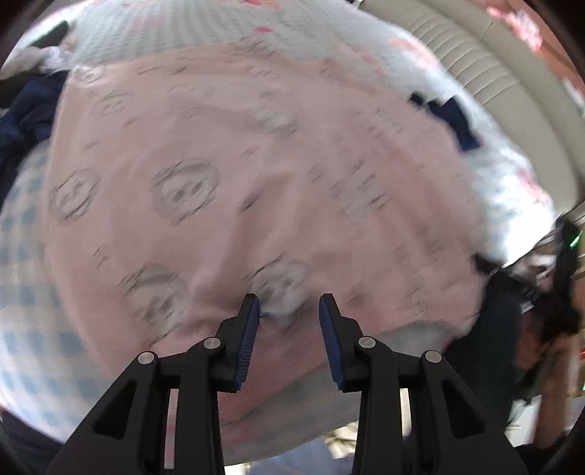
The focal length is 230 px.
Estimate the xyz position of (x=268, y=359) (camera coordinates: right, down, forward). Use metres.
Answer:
(-0.011, 0.068, 0.118)

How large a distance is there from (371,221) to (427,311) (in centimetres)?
9.8

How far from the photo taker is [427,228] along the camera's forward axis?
19.3 centimetres

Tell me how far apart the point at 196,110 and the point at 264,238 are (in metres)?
0.13

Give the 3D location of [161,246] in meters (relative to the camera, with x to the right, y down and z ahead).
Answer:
(-0.072, 0.002, 0.114)

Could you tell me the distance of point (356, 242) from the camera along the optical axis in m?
0.16

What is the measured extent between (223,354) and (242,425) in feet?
0.26

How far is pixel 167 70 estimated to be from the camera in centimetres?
17.6

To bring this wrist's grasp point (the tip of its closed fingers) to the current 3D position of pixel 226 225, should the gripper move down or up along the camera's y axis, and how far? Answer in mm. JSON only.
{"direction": "up", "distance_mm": 45}

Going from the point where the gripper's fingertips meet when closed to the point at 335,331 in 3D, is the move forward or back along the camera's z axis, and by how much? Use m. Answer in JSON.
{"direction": "back", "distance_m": 0.043}

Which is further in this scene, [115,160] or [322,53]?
[322,53]

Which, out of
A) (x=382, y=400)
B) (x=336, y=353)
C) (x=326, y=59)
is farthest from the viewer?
(x=326, y=59)

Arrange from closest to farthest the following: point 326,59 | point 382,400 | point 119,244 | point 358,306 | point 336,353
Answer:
point 382,400
point 336,353
point 119,244
point 358,306
point 326,59

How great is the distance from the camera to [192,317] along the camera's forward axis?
108 millimetres

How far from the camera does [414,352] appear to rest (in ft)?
0.52

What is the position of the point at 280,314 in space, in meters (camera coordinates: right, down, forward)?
(-0.004, 0.042, 0.124)

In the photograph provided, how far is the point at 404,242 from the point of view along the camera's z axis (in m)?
0.18

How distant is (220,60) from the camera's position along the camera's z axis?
0.21 meters

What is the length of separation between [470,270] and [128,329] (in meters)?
0.33

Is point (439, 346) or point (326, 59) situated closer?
point (439, 346)

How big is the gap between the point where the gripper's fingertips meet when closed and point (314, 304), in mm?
17

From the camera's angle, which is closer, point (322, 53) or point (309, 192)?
point (309, 192)

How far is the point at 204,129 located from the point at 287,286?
13.1 centimetres

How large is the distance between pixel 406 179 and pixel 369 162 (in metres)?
0.05

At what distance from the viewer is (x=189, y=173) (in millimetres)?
134

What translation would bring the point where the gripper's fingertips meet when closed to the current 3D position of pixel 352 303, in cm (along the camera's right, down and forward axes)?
(4.3, 0.6, 1.2)

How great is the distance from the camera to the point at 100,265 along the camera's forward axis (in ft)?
0.32
